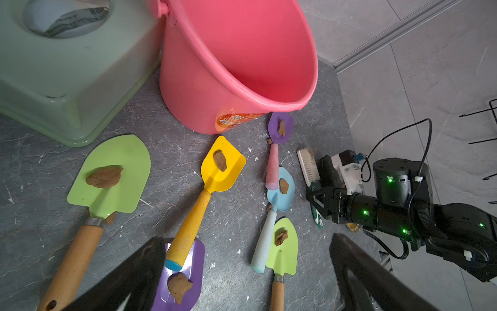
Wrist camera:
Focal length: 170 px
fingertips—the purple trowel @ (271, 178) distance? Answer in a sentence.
The purple trowel @ (271, 178) lies roughly 250 mm from the fingertips.
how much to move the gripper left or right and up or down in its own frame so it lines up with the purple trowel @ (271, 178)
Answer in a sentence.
The sideways and vertical offset from the gripper's axis to the purple trowel @ (271, 178) is 47 mm to the right and 115 mm down.
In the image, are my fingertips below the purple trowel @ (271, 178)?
Yes.
